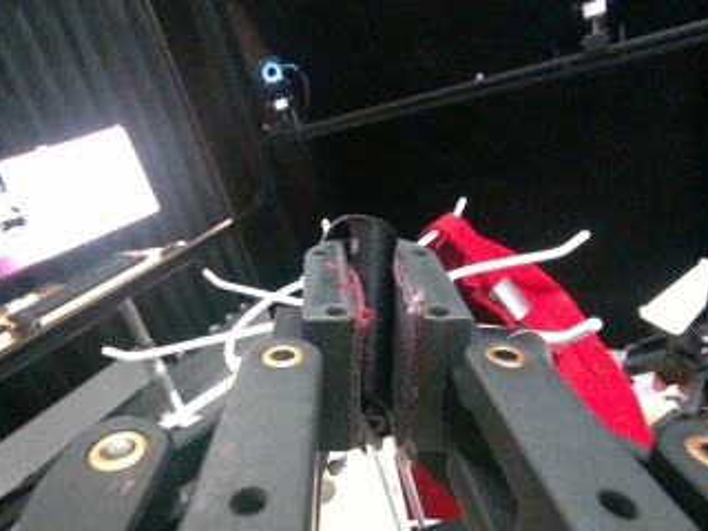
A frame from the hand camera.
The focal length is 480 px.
> Work out how far the point at (425, 344) is from the camera's viewpoint. Give it in cm.
8.3
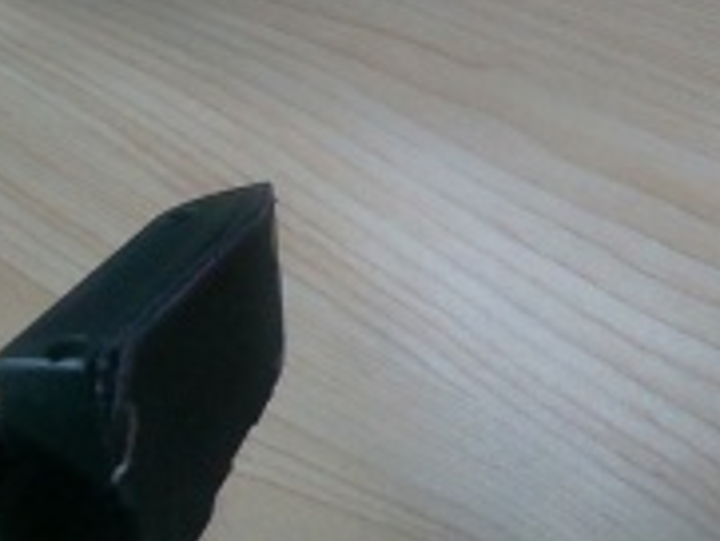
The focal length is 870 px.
> Work out how far the point at (113, 117) is from the camera's viewpoint. Give it in cm.
25.5
